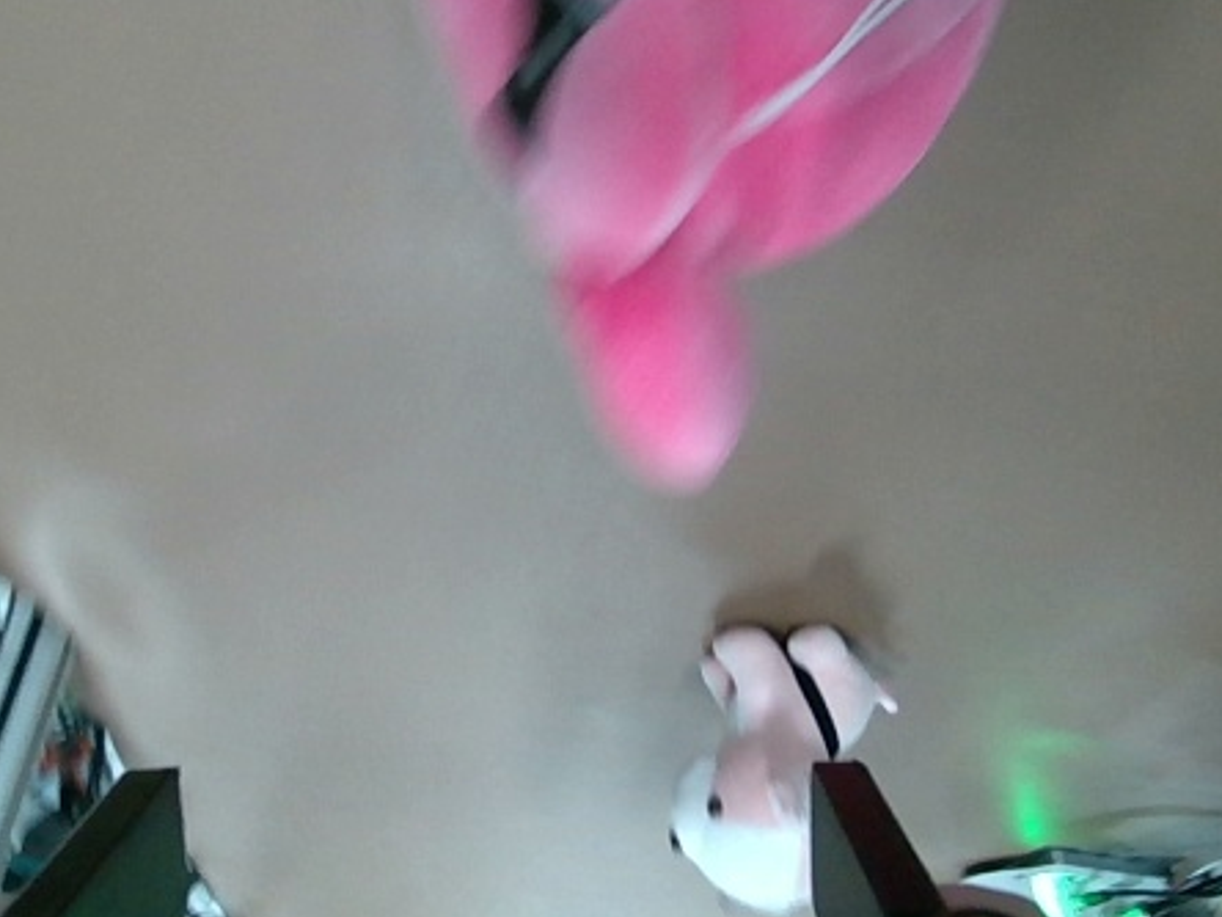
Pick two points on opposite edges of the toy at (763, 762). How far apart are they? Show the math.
True size ≈ 18.6 cm
Endpoints: (710, 881), (825, 625)
Size in the image = sqrt((825 - 710)^2 + (881 - 625)^2) = 281 px
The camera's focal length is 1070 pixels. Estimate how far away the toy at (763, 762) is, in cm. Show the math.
Depth = focal length * true size / size in the image = 1070 * 18.6 / 281 = 70.8 cm
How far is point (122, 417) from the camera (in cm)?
58.7
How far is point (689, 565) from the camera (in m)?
0.70
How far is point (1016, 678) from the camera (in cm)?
81.8
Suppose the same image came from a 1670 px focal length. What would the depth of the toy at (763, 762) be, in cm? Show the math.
Depth = focal length * true size / size in the image = 1670 * 18.6 / 281 = 110.5 cm
